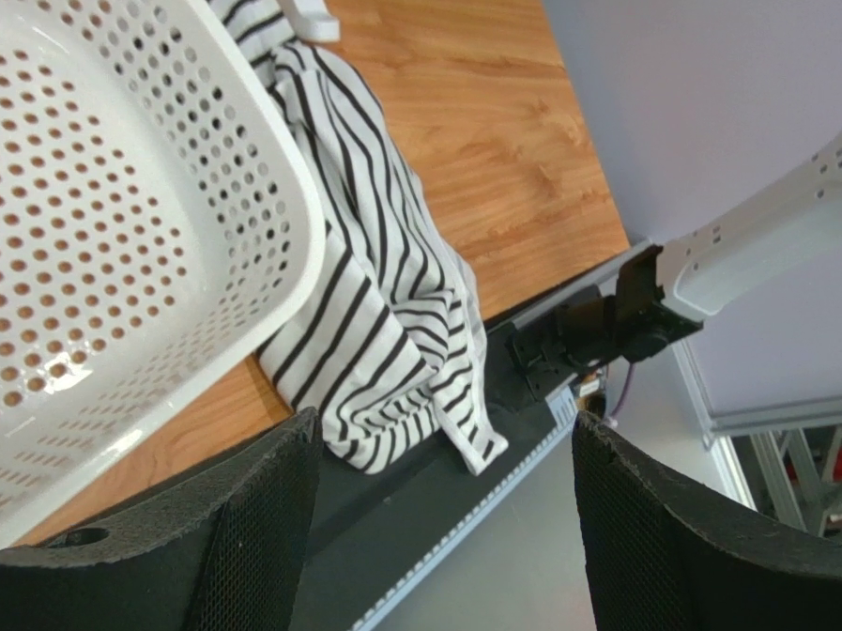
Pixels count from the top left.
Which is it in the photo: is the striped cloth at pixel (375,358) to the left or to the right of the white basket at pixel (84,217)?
right
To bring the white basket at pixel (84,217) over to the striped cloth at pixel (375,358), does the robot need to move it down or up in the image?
down
